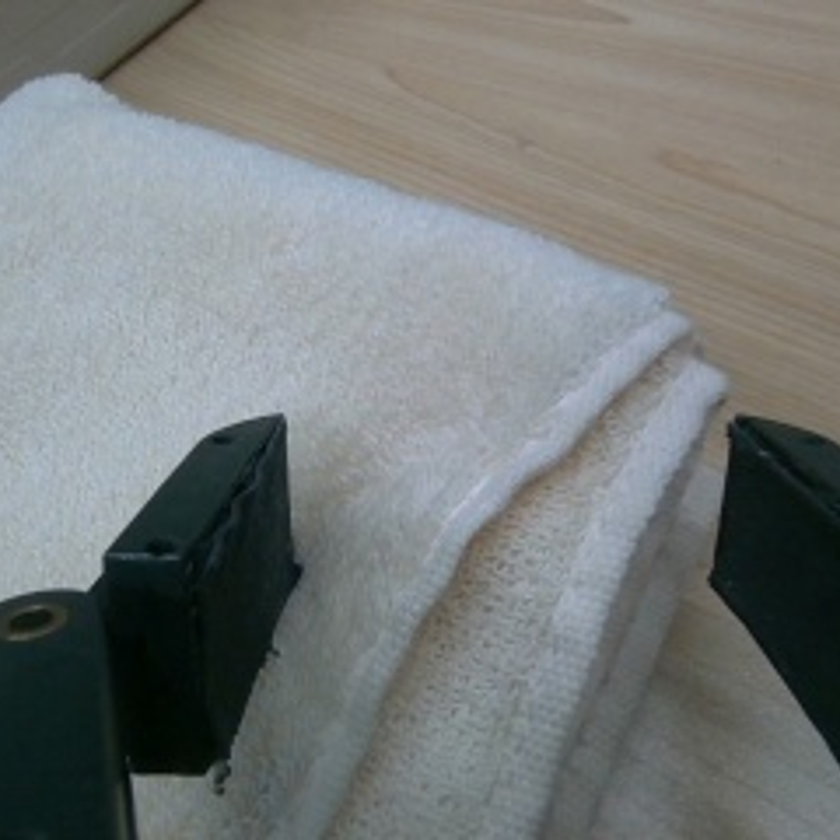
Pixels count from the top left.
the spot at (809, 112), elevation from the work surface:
0.0 centimetres
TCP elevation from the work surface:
3.6 centimetres
